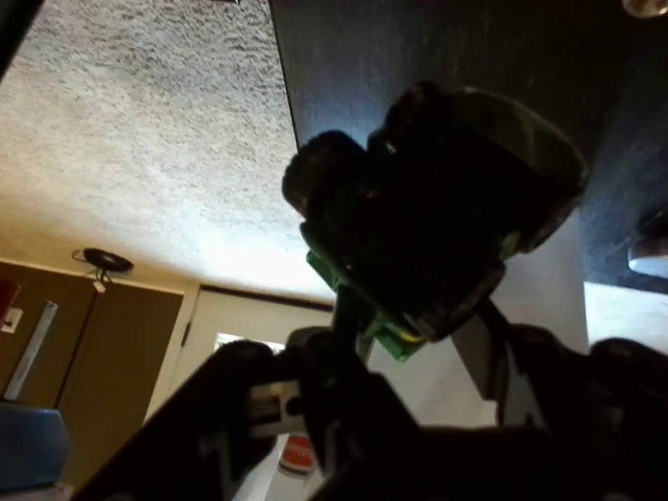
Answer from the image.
Q: Camera distance of the spot at pixel [204, 247]? Reply in plain English.
A: The depth is 7.7 ft.
Q: What's the range from the camera to the spot at pixel [118, 50]? Reply in plain English.
A: Looks like 3.7 ft.
Q: What distance is the spot at pixel [163, 224] from the camera at? Reply in plain English.
A: Maybe 7.1 ft.
Q: For this image, determine the depth of the spot at pixel [35, 72]. Reply in plain English.
A: Looks like 4.2 ft.
Q: Give the depth of the spot at pixel [456, 36] relative to the camera. Reply in plain English.
A: Its depth is about 0.9 ft.
Q: Pick the nearer of the spot at pixel [370, 58] and the spot at pixel [155, 133]. Reply in plain English.
A: It looks like the spot at pixel [370, 58] is nearer.
Q: From the spot at pixel [204, 247], how far is the spot at pixel [370, 58]? Reply in plain English.
A: Best guess: 7.0 ft.
